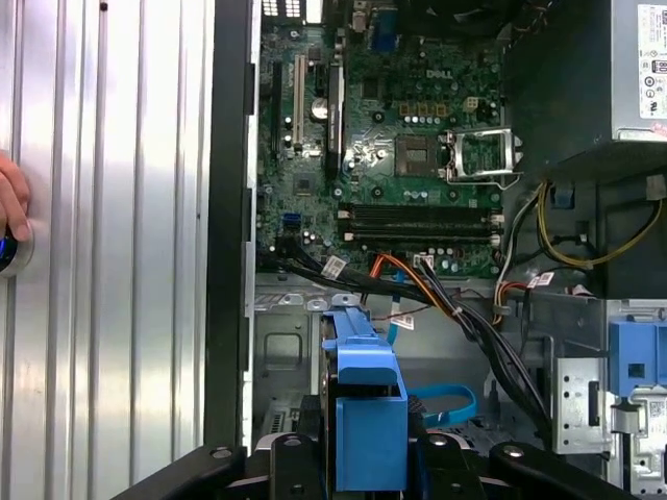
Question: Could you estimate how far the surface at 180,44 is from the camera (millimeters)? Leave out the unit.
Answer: 417

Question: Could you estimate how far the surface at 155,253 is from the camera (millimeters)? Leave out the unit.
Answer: 409

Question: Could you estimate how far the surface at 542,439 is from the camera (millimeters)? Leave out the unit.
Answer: 286

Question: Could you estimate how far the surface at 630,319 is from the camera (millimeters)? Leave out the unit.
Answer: 264

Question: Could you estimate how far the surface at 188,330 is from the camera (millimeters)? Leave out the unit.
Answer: 408

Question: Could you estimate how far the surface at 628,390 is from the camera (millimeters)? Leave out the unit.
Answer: 253

